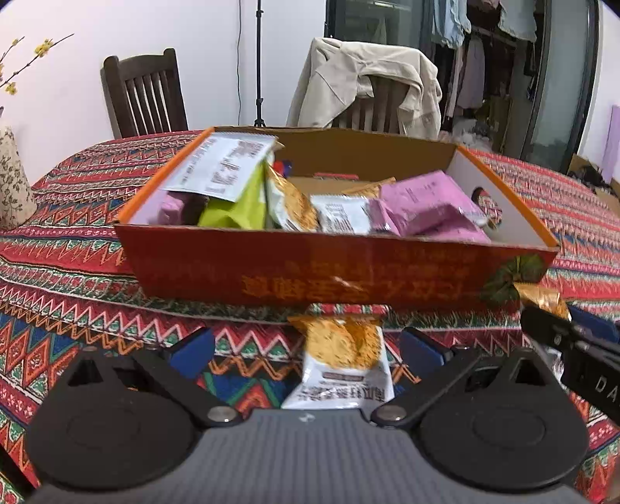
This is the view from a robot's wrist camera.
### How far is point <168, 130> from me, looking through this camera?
35.7 inches

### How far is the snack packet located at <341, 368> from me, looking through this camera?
6.0 inches

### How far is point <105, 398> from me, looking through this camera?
2.1 inches

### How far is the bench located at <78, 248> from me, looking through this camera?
9.9 inches

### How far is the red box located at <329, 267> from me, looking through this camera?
6.9 inches

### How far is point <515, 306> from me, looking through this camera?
8.1 inches

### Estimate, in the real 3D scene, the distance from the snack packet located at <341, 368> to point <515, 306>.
6.8 inches

